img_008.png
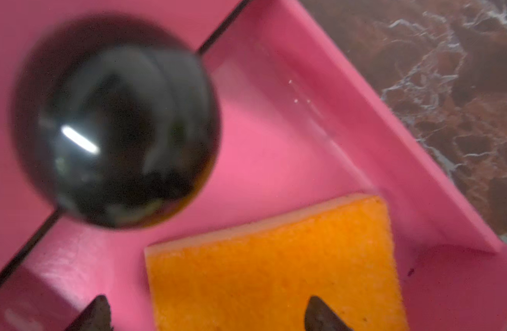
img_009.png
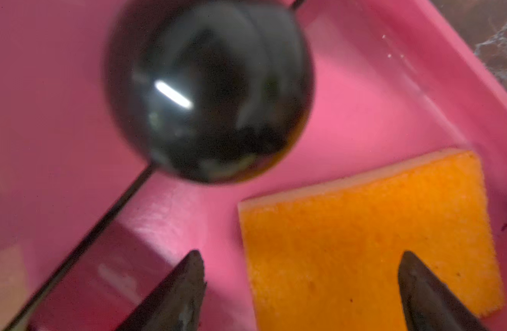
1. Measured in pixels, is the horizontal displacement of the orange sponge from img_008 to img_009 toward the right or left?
right
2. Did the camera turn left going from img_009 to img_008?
no
